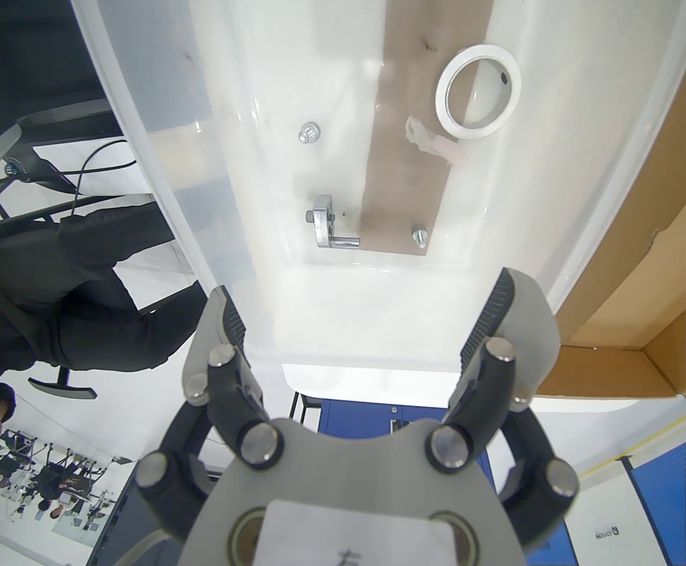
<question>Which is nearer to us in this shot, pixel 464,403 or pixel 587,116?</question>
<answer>Pixel 464,403</answer>
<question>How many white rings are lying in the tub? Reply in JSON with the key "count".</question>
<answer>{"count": 1}</answer>
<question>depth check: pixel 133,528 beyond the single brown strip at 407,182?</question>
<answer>Yes</answer>
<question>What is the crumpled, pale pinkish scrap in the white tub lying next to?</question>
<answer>The white ring</answer>
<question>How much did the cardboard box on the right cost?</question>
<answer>I can't tell what the cardboard box cost from a photo.</answer>
